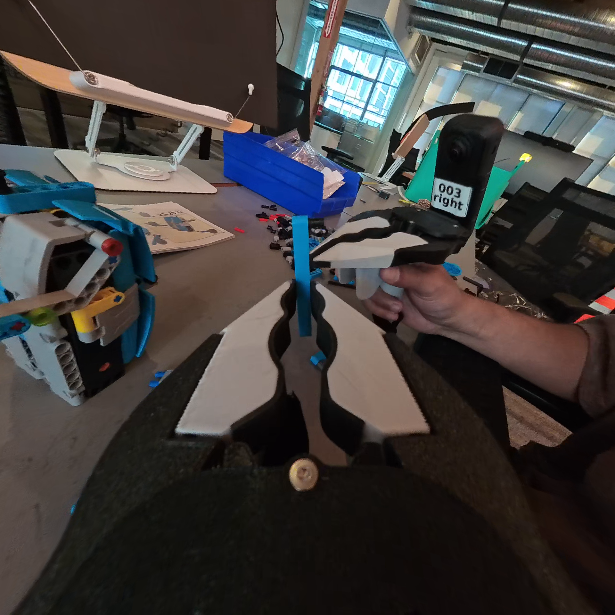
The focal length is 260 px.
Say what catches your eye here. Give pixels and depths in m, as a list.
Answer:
- white stand (133, 166): 0.474 m
- long blue beam (300, 266): 0.135 m
- grey table (213, 286): 0.296 m
- blue bin (282, 173): 0.552 m

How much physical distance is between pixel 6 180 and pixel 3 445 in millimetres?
134

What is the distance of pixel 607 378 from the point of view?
0.870 ft

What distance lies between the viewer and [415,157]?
4.731 meters

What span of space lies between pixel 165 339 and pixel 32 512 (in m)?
0.120

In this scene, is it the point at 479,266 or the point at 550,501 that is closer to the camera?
the point at 550,501

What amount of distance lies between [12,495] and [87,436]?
0.033 meters

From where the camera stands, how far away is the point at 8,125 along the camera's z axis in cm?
124.5

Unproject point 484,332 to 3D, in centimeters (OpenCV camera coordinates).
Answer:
(20.1, 2.8, 29.3)

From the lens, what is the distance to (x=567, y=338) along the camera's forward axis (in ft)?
0.964

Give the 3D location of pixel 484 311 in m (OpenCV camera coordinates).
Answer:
(0.196, 0.004, 0.286)

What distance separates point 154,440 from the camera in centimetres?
6.1

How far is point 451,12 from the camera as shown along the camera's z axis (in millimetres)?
4116

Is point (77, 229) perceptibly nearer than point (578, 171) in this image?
Yes

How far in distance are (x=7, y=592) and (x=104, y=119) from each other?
4.244 metres

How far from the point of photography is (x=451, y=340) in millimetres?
328

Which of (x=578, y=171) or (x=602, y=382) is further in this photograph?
(x=578, y=171)

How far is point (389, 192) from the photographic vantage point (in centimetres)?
136.1
